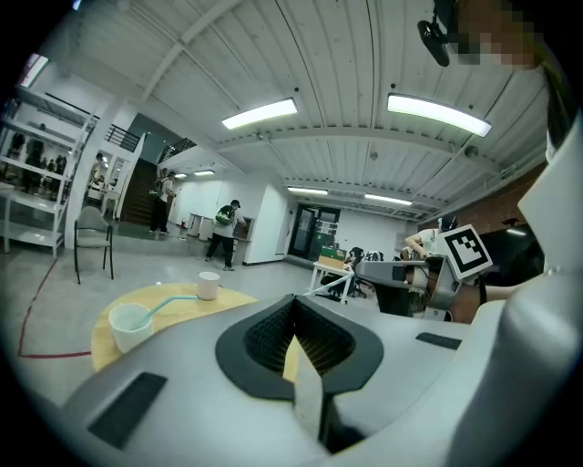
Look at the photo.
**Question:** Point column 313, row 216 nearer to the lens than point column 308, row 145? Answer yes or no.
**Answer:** no

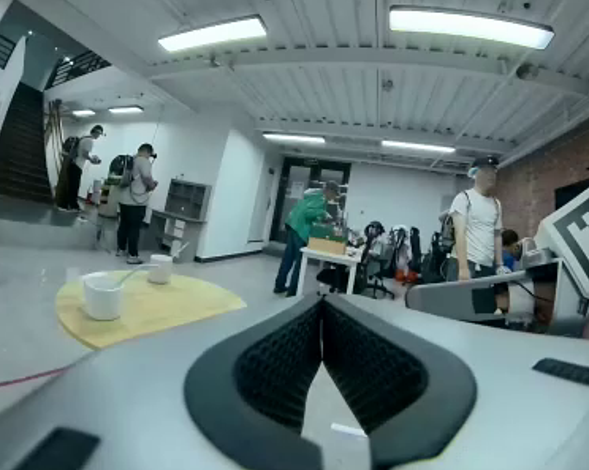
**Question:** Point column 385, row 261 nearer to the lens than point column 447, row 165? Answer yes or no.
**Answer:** yes

